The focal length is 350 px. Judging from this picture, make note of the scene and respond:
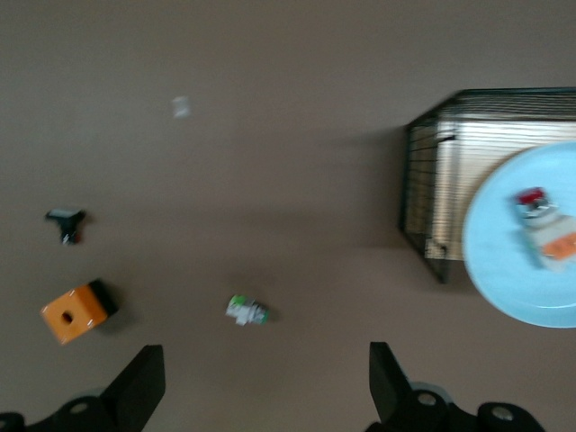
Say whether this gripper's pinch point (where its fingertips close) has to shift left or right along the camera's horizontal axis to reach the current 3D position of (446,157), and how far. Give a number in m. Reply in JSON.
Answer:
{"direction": "right", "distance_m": 0.172}

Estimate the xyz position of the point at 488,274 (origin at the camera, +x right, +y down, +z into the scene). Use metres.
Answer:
(0.207, 0.057, 0.363)

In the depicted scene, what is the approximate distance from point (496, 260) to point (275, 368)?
0.409 m

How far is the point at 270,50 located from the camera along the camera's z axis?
1.712 ft

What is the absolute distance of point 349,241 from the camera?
551 mm

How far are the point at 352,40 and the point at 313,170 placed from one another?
194mm

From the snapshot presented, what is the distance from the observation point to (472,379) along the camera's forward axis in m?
0.555

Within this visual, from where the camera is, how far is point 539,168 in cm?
33.6

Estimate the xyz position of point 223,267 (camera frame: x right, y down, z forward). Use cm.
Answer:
(-11.4, 8.1, 59.4)

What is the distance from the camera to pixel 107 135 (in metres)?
0.589

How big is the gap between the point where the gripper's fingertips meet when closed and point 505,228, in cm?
30.4

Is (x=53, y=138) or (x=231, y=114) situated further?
(x=53, y=138)

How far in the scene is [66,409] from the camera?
0.336 ft

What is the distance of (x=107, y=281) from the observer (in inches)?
25.10

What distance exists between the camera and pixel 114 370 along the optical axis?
0.668m

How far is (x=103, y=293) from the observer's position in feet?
2.077

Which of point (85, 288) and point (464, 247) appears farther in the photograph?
point (85, 288)

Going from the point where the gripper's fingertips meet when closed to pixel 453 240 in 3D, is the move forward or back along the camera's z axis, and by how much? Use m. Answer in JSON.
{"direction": "forward", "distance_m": 0.206}

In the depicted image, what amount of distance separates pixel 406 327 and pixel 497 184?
302mm

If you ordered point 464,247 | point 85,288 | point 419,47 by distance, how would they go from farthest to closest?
point 85,288 > point 419,47 > point 464,247

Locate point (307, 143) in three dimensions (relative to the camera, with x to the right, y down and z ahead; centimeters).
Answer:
(2.5, -11.7, 53.6)

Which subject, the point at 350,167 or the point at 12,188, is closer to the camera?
the point at 350,167

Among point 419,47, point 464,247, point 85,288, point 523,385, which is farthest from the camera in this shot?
point 85,288

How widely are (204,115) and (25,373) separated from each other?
25.30 inches

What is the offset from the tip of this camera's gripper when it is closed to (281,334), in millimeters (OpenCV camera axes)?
(-6, 134, 433)

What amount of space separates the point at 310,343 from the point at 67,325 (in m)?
0.416

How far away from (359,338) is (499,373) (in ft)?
0.731
